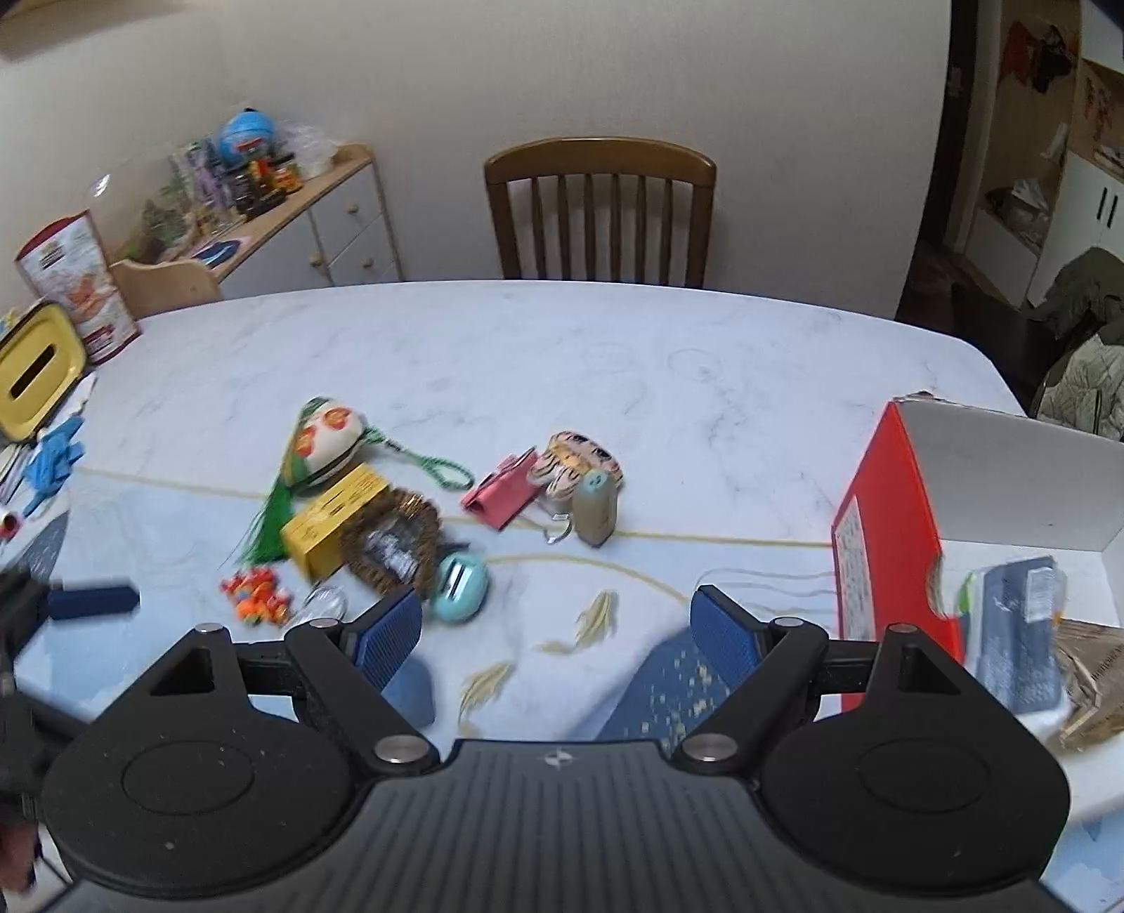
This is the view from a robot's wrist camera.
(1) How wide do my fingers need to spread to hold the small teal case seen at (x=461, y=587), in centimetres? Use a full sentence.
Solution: The true width of the small teal case seen at (x=461, y=587) is 3 centimetres.
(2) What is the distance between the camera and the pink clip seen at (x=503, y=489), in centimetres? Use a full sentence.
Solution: The distance between the lens and the pink clip seen at (x=503, y=489) is 32 centimetres.
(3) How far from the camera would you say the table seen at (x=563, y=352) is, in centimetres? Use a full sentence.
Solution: From the viewpoint of this photo, the table seen at (x=563, y=352) is 44 centimetres away.
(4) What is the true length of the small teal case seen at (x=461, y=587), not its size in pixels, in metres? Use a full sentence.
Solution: A ruler laid along the small teal case seen at (x=461, y=587) would read about 0.04 metres.
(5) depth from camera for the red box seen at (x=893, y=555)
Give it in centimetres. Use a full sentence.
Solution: The red box seen at (x=893, y=555) has a depth from the camera of 20 centimetres.
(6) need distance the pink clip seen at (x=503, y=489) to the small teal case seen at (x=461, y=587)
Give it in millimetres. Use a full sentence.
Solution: The distance from the pink clip seen at (x=503, y=489) to the small teal case seen at (x=461, y=587) is 68 millimetres.
